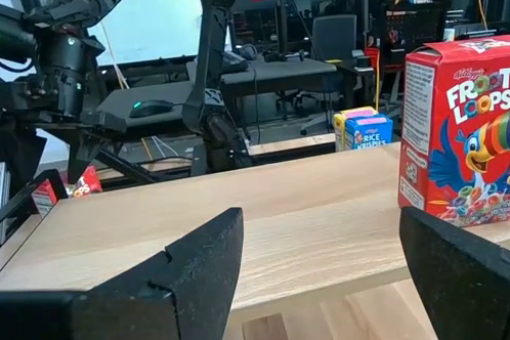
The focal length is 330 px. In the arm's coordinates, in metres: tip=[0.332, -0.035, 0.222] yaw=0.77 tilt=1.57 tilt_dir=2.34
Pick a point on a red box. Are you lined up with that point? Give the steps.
Red box: at (473, 77)
Where the gripper would land if lowered straight down: below the picture
Error right in the picture ≈ 0.097 m
Error up in the picture ≈ 0.106 m
Picture right, in the arm's axes = (cos(yaw), sin(yaw)) = (cos(0.77), sin(0.77)) = (0.718, 0.696)
Picture up, in the arm's axes = (-sin(yaw), cos(yaw)) = (-0.696, 0.718)
Move = error right · picture right + error up · picture up = 0.097 · (0.718, 0.696) + 0.106 · (-0.696, 0.718) = (-0.004, 0.144) m
Target = tip + move = (0.332, -0.035) + (-0.004, 0.144) = (0.328, 0.109) m
Length of the move = √((-0.004)² + 0.144²) = 0.144 m
Lined up (within 0.02 m)? 0.144 ≥ 0.02, so no
